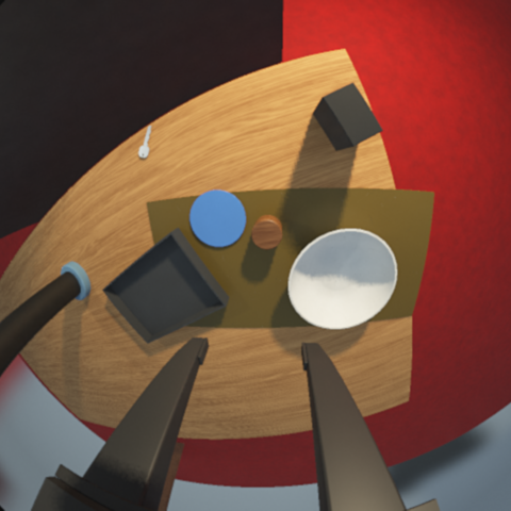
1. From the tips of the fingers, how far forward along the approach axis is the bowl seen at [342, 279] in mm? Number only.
243
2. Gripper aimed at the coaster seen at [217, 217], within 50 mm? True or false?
false
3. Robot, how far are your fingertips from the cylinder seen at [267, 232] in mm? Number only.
214
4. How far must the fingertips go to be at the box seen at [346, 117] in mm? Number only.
234
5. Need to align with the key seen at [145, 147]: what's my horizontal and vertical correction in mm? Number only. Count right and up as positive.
[-196, 138]
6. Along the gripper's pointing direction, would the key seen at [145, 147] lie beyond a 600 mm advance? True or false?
false
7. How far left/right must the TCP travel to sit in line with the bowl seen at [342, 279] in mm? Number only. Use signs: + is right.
119
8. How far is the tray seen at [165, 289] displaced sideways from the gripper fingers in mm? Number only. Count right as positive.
-192
